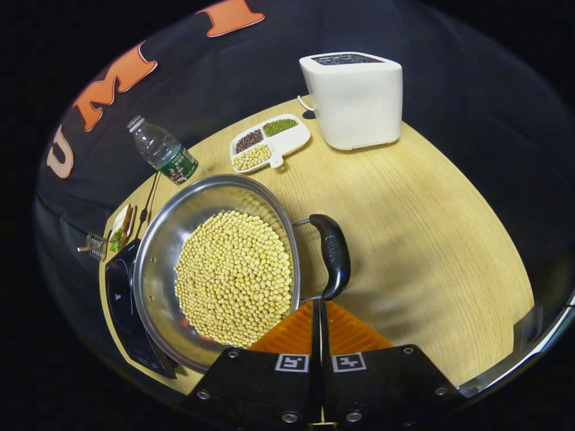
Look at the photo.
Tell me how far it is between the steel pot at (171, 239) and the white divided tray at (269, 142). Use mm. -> 260 millimetres.
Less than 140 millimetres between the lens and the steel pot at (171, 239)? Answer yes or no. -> No.
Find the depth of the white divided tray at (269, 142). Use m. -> 0.332 metres.
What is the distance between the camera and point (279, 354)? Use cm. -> 6.2 centimetres.
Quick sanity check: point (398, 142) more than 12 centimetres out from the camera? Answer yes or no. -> Yes.
